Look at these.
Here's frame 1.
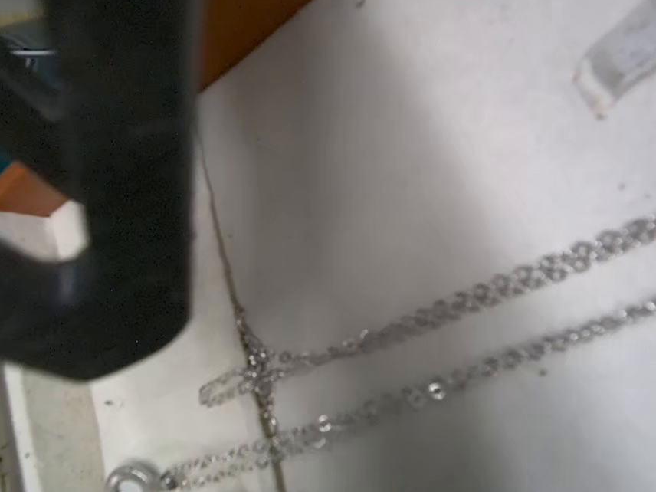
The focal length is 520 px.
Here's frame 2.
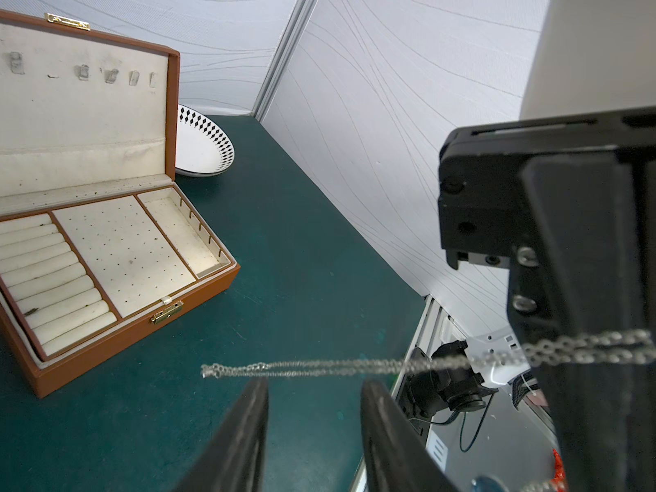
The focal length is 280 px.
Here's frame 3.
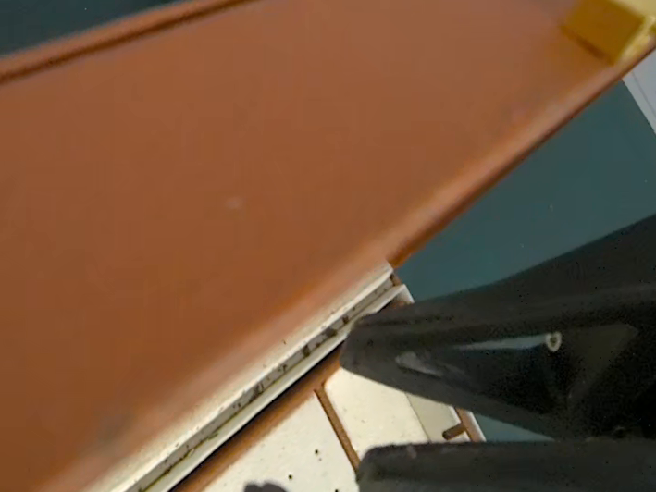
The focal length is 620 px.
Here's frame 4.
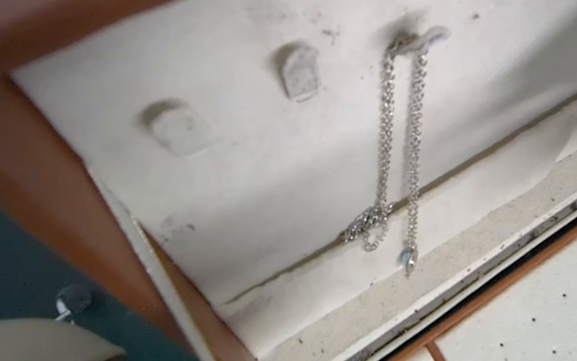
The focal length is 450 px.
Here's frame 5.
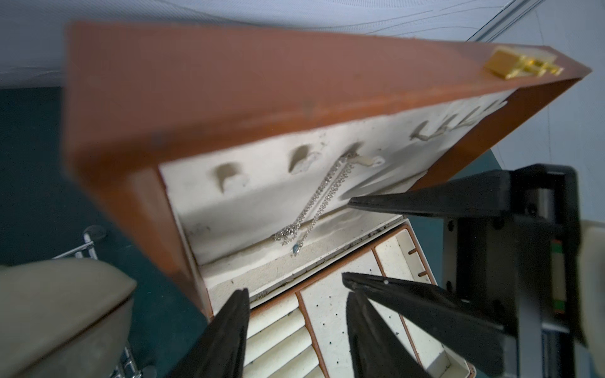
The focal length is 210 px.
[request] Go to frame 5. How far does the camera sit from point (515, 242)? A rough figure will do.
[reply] Around 9 cm
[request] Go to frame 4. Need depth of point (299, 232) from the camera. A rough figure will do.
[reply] Around 14 cm
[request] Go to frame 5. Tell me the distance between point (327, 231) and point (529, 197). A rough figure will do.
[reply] Around 13 cm
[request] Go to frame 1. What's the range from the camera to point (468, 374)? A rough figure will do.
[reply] Around 9 cm
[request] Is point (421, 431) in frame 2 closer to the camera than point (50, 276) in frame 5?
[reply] No
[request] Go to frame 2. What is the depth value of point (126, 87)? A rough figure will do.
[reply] Around 32 cm
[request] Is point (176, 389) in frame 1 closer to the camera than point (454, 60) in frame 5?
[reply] No
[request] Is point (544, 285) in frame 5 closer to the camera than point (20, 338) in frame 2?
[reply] Yes
